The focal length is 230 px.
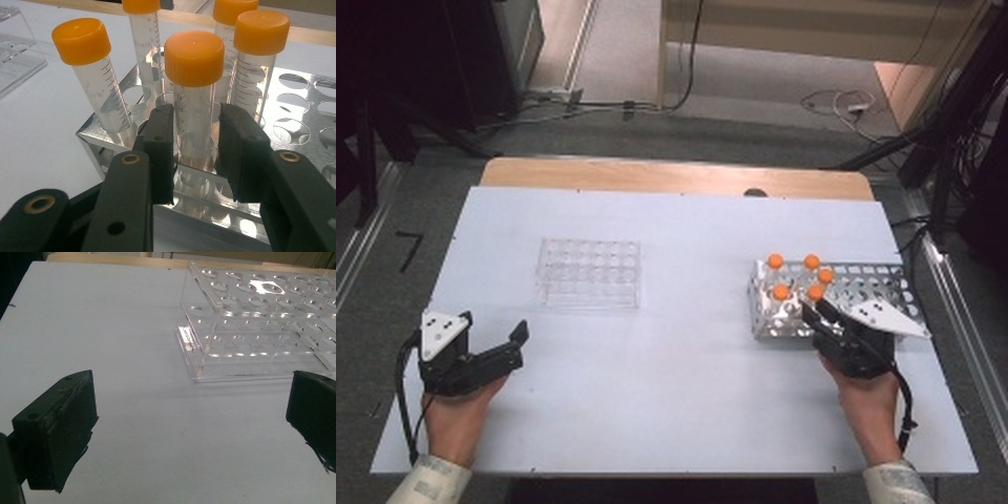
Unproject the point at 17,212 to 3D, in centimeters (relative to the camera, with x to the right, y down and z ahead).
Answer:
(-3.6, 2.1, 5.6)

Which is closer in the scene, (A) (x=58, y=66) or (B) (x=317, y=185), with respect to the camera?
(B) (x=317, y=185)

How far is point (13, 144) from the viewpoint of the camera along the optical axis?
0.728 feet

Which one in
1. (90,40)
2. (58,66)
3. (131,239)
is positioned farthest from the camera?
(58,66)

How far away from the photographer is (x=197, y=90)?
0.07 meters

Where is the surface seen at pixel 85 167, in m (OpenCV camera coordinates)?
(-0.070, 0.036, 0.199)

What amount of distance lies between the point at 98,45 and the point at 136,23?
1.88 inches

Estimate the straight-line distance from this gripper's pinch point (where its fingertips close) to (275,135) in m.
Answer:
0.04

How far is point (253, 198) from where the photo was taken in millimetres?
80

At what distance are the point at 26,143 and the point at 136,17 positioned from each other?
16.8 centimetres

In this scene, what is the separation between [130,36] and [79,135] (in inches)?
10.71

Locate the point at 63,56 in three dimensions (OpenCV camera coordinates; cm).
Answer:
(-4.1, -2.8, 9.3)

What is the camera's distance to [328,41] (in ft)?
1.17

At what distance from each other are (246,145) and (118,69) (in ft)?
0.84

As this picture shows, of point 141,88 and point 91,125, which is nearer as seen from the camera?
point 91,125

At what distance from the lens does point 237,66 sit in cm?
10.2

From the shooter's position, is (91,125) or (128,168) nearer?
(128,168)

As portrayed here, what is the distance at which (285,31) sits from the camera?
85mm

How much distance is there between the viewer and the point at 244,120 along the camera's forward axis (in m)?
0.09

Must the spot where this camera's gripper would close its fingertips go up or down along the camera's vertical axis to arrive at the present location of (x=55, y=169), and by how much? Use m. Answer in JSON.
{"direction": "down", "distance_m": 0.031}

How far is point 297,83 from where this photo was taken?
149mm

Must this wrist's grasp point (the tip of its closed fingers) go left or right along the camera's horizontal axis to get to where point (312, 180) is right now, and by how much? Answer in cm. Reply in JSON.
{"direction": "right", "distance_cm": 2.4}

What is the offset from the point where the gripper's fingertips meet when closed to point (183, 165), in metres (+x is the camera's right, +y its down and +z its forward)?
(-0.008, 0.011, -0.012)

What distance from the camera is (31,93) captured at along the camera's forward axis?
0.901 feet

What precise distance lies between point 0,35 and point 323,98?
33.7 cm

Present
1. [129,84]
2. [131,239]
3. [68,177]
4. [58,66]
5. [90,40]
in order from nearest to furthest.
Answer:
1. [131,239]
2. [90,40]
3. [129,84]
4. [68,177]
5. [58,66]

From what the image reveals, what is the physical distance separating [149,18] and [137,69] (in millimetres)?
44
